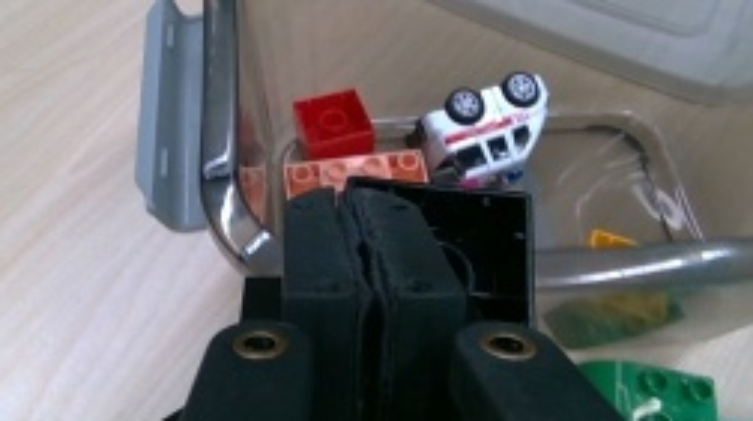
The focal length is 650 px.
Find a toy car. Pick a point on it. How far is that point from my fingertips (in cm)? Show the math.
Where the fingertips would meet: pixel (344, 255), depth ~ 11.4 cm
Toy car: pixel (476, 135), depth ~ 28.3 cm
Ahead = object depth - fingertip depth = 28.3 - 11.4 = 16.9 cm
Right of the fingertips ~ 7.2 cm
Down from the fingertips ~ -4.1 cm
Total distance = sqrt(ahead**2 + right**2 + down**2) = sqrt(16.9**2 + 7.2**2 + (-4.1)**2) = 18.8 cm
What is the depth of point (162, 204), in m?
0.19
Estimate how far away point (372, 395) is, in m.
0.09
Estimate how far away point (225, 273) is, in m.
0.30
